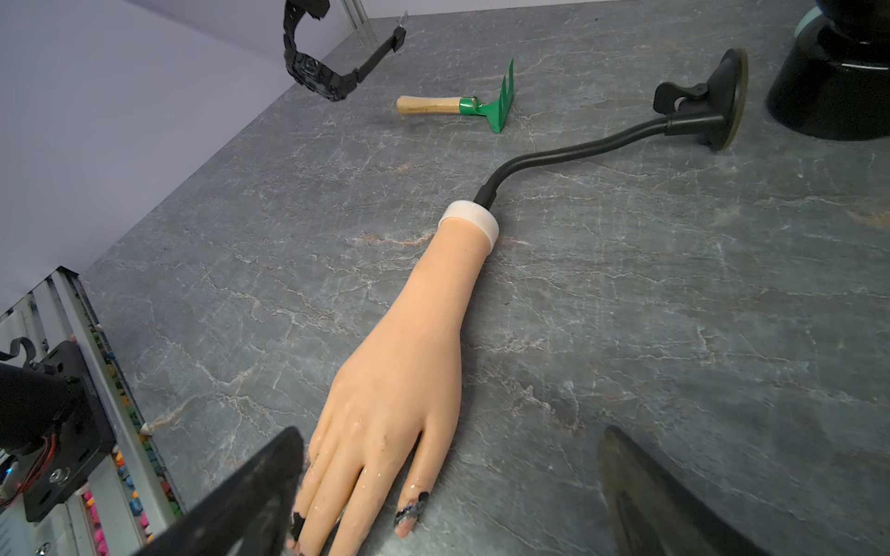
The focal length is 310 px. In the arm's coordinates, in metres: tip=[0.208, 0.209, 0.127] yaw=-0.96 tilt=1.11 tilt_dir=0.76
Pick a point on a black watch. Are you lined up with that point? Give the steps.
Black watch: at (314, 75)
Where the gripper would land, going straight down: (505, 480)
Offset right in the image: about -0.132 m
Offset up in the image: about 0.295 m
Image right, in the arm's axes = (cos(yaw), sin(yaw)) = (cos(-0.96), sin(-0.96)) = (0.574, -0.819)
Image up, in the arm's axes = (-sin(yaw), cos(yaw)) = (0.819, 0.574)
Move = offset right * image right + offset up * image up = -0.132 * (0.574, -0.819) + 0.295 * (0.819, 0.574) = (0.166, 0.277) m
Goal = tip + move = (0.208, 0.209) + (0.166, 0.277) = (0.374, 0.486) m
Distance to move = sqrt(0.166^2 + 0.277^2) = 0.323 m
Lined up (within 0.02 m)? 0.323 >= 0.02, so no
